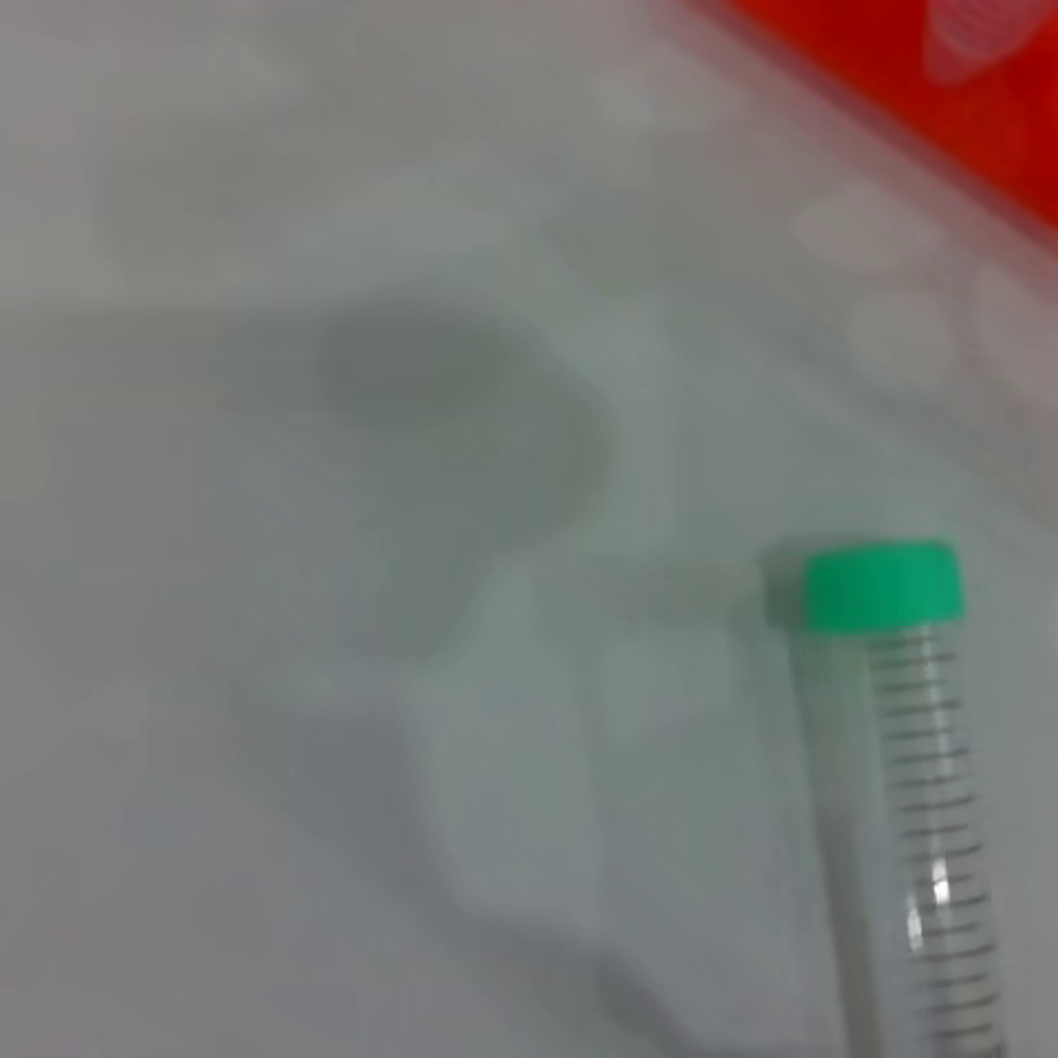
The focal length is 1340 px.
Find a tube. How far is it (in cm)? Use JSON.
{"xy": [909, 814], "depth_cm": 19.5}
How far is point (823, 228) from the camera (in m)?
0.205
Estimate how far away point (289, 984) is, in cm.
18.2
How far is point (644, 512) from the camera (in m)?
0.196
